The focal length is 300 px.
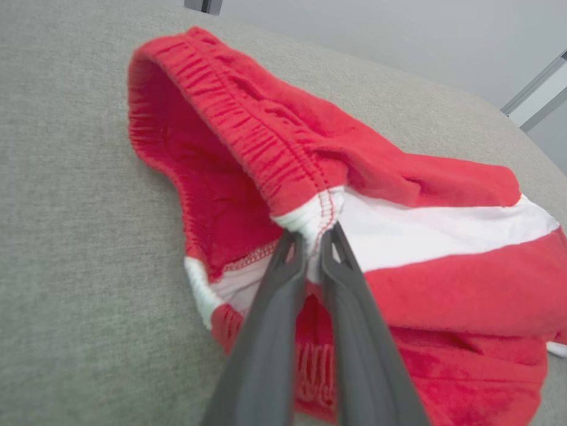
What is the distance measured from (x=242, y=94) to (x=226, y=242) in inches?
2.48

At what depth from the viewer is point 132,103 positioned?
134mm

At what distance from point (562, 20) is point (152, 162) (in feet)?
3.589

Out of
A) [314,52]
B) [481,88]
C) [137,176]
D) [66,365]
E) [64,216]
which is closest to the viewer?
[66,365]

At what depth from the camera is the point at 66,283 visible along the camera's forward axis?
0.114m

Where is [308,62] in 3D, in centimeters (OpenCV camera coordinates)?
(2.6, -15.2, 29.1)

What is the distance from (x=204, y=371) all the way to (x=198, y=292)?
29 millimetres

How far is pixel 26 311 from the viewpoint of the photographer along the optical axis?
106mm

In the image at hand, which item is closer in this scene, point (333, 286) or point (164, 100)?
point (333, 286)

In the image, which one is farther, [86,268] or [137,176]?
[137,176]

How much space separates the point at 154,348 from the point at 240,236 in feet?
0.175

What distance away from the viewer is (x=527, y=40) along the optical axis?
2.323 feet

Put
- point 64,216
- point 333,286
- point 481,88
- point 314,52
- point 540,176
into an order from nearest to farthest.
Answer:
point 333,286 → point 64,216 → point 314,52 → point 540,176 → point 481,88

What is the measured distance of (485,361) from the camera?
13.0 cm

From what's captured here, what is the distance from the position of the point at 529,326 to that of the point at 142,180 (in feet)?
0.678

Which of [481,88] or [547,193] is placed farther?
[481,88]

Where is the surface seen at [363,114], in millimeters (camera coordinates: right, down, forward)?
(72, -89, 258)

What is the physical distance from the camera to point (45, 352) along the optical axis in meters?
0.102

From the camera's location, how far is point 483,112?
1.459 feet

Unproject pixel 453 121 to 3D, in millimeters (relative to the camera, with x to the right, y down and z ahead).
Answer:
(214, -116, 346)

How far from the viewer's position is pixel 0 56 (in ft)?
0.530

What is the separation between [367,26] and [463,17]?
0.249 m

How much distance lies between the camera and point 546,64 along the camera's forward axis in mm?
789
